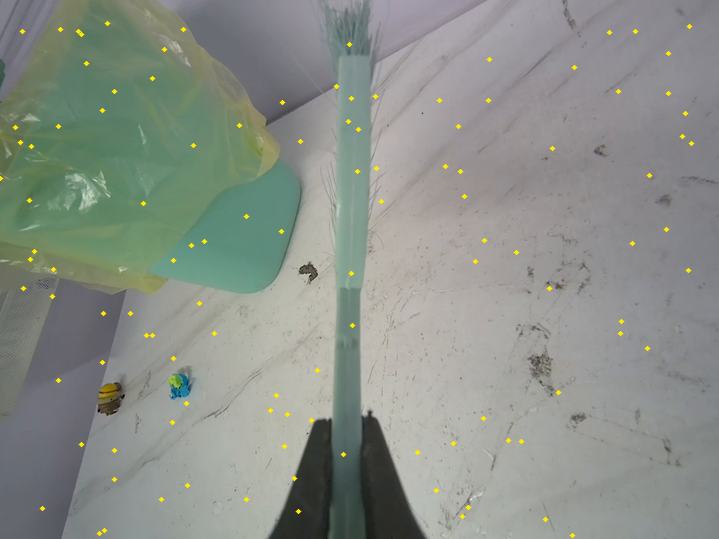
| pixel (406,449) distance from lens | 10.5 in |
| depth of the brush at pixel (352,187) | 3.5 in |
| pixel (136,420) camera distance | 19.1 in |
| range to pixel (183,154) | 9.6 in |
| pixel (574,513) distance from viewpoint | 8.1 in |
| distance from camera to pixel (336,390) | 3.5 in |
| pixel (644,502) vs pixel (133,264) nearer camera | Pixel (644,502) |
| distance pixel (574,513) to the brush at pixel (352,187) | 9.8 in |
